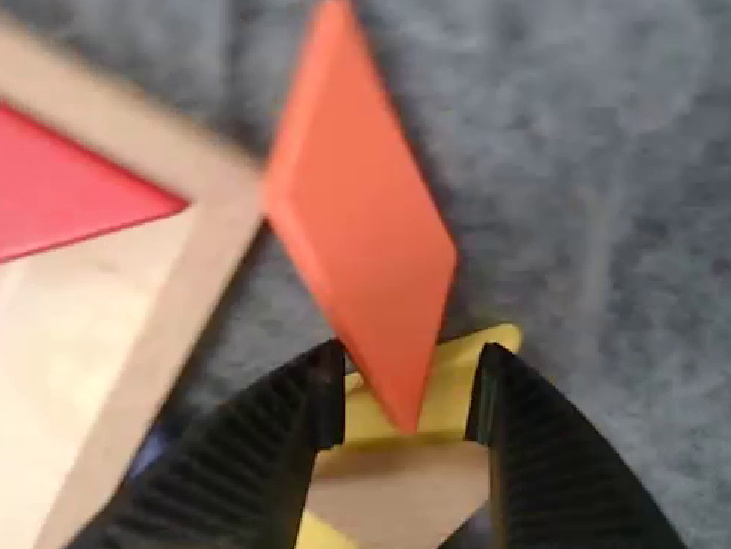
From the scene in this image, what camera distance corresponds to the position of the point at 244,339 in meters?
0.136

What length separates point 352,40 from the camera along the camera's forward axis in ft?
0.354

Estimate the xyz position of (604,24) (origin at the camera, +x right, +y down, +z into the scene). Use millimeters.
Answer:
(41, -43, 115)

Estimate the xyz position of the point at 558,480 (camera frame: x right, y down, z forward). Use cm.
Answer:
(2.6, 2.8, 9.1)

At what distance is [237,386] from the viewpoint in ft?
0.459

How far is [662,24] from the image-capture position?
11.5 centimetres

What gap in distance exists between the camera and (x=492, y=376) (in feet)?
0.371

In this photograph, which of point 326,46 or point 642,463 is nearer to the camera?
point 326,46

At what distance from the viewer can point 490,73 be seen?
0.117m

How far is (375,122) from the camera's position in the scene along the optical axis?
0.112m

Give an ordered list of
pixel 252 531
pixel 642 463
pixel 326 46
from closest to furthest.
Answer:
pixel 252 531
pixel 326 46
pixel 642 463

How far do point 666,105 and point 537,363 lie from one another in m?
0.054

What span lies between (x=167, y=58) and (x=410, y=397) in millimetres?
74

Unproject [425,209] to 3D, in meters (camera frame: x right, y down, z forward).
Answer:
(0.011, -0.012, 0.121)

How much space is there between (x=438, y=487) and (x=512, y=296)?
1.57 inches

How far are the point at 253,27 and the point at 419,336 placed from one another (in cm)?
6.2

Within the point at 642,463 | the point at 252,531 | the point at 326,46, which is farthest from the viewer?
the point at 642,463

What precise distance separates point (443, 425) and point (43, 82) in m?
0.093

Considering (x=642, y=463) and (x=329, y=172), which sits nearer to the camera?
(x=329, y=172)

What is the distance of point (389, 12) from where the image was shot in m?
0.114

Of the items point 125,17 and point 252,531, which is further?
point 125,17

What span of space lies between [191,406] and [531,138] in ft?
0.283

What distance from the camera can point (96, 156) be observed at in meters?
0.112
